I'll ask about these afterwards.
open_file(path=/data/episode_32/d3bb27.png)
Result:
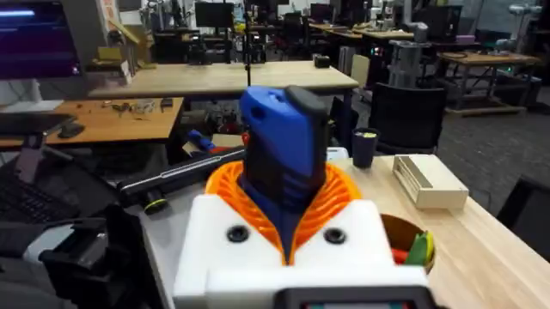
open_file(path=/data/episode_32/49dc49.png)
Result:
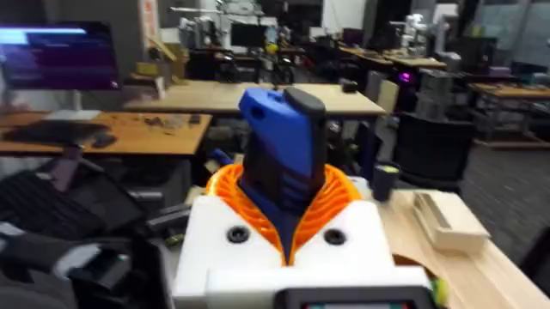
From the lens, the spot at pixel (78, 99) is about 7.0 feet away.
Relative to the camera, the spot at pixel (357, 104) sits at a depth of 8.4 feet.
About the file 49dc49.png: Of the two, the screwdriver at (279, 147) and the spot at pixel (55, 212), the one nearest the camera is the screwdriver at (279, 147).
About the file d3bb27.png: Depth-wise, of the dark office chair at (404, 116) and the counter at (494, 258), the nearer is the counter.
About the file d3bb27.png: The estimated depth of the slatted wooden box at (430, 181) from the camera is 2.6 feet.
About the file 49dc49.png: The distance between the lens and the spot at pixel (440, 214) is 2.7 feet.
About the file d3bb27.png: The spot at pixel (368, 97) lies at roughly 14.1 feet from the camera.
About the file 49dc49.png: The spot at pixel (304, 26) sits 17.2 feet from the camera.
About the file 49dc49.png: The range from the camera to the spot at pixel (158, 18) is 14.3 feet.
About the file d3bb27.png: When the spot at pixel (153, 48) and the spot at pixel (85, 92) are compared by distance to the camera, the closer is the spot at pixel (85, 92).
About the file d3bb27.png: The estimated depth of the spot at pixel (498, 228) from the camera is 2.3 feet.
